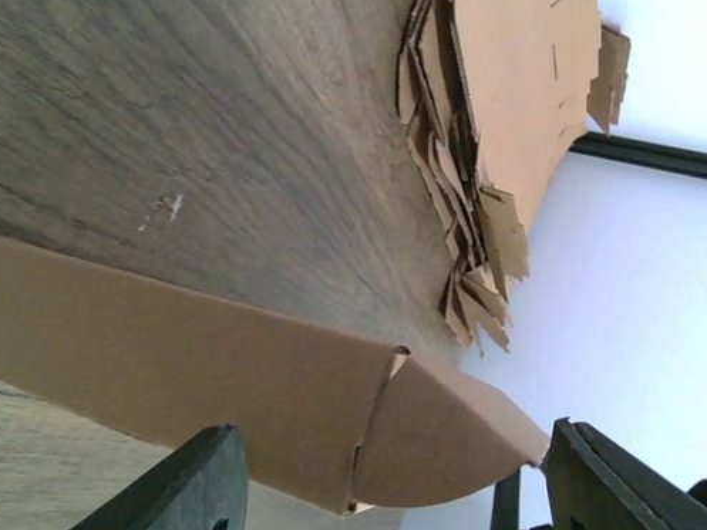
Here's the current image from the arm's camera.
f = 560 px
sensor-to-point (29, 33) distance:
16.0 cm
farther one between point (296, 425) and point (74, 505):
point (74, 505)
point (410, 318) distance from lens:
52.8 cm
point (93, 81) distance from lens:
18.0 cm
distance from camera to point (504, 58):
45.5 cm
